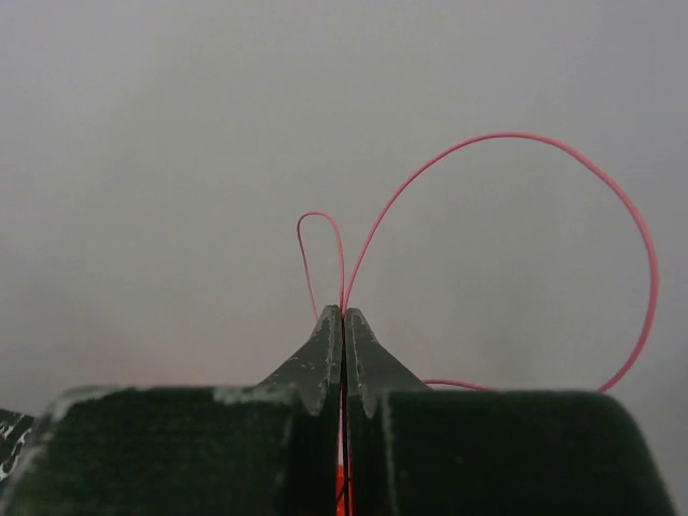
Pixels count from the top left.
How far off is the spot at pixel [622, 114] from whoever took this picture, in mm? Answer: Roughly 185 millimeters.
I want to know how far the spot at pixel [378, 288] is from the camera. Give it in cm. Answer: Roughly 28.1 centimeters.
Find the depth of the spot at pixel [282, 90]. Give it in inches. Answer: Roughly 8.7 inches.
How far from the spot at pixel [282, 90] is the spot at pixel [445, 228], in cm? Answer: Roughly 11.6 centimeters.
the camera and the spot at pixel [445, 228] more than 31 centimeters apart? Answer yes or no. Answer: No.
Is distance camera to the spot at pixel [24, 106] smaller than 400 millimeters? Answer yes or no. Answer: Yes.
